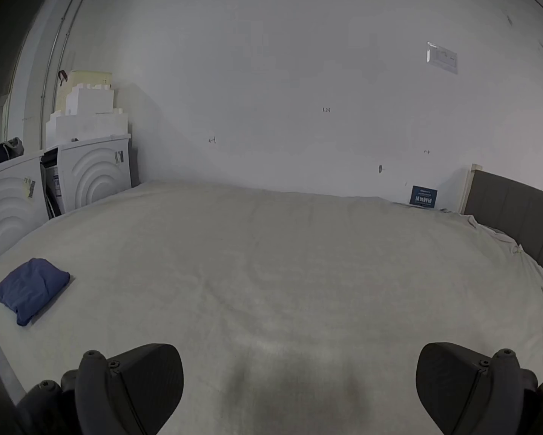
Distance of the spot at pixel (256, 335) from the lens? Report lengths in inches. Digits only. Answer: 10.8
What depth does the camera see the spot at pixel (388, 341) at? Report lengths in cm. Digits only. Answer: 24.9
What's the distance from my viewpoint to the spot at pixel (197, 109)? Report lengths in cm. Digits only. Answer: 116.6
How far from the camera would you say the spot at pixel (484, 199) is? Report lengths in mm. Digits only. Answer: 728
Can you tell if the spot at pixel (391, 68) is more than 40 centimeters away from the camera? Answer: yes
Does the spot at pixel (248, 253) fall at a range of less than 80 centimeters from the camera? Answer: yes
